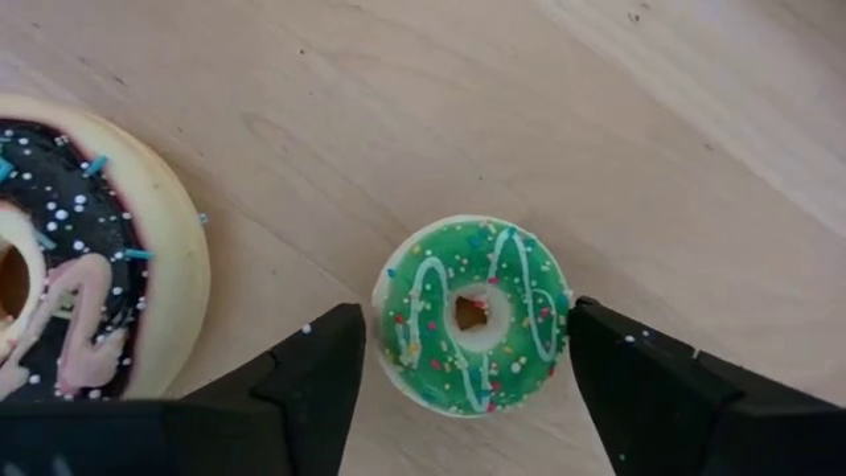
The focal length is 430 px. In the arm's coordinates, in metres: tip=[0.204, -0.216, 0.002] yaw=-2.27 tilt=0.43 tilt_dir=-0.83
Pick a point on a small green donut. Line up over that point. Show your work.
Small green donut: pixel (471, 292)
Where the gripper would land: (468, 315)
Error right in the picture ≈ -0.001 m
Error up in the picture ≈ 0.006 m
Picture right, in the arm's axes = (cos(yaw), sin(yaw)) = (cos(-2.27), sin(-2.27)) = (-0.644, -0.765)
Picture up, in the arm's axes = (-sin(yaw), cos(yaw)) = (0.765, -0.644)
Move = error right * picture right + error up * picture up = -0.001 * (-0.644, -0.765) + 0.006 * (0.765, -0.644) = (0.005, -0.003) m
Goal = tip + move = (0.204, -0.216) + (0.005, -0.003) = (0.209, -0.219) m
Distance to move = sqrt(0.005^2 + (-0.003)^2) = 0.006 m
Lined up already (within 0.02 m)? 0.006 < 0.02, so yes
